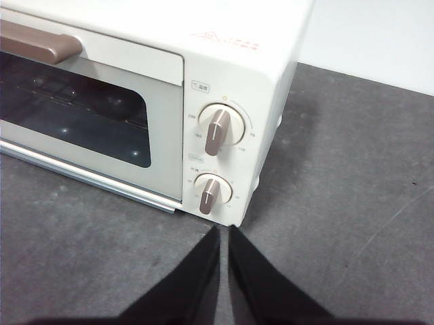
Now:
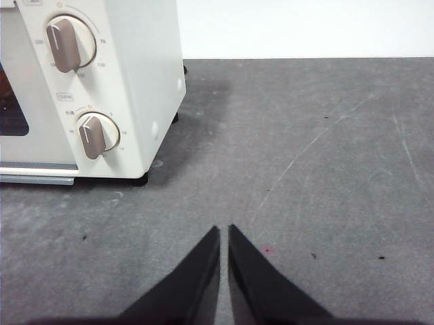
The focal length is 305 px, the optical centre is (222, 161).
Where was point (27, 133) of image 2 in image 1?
[148, 166]
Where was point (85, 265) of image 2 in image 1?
hidden
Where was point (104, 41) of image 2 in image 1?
[253, 135]
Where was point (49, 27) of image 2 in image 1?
[213, 124]
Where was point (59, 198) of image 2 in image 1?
[155, 218]
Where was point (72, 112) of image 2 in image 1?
[197, 170]
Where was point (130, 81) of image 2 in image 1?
[259, 160]
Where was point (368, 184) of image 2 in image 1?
out of view
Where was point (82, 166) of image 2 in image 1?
[186, 204]
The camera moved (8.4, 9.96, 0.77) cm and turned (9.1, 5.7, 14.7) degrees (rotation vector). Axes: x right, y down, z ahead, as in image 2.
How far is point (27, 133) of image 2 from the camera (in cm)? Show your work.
Same point in image 1: (148, 166)
Lens distortion: small
With the camera's turn undone = (148, 166) rotated by (-9.1, -5.7, -14.7) degrees = (124, 239)
Shift in y = 239 - 133 = 106 px
Pixels from centre = 239 - 161 = 78 px
Depth = (focal length * move down - pixels from centre * move ahead) / shift = (305 * 9.96 - 78 * 0.77) / 106 = (3037.8 - 60.06) / 106 = 2977.74 / 106 = 28.1 cm
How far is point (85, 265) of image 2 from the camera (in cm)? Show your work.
Same point in image 1: hidden, so can't triangulate
Estimated depth: about 24.6 cm
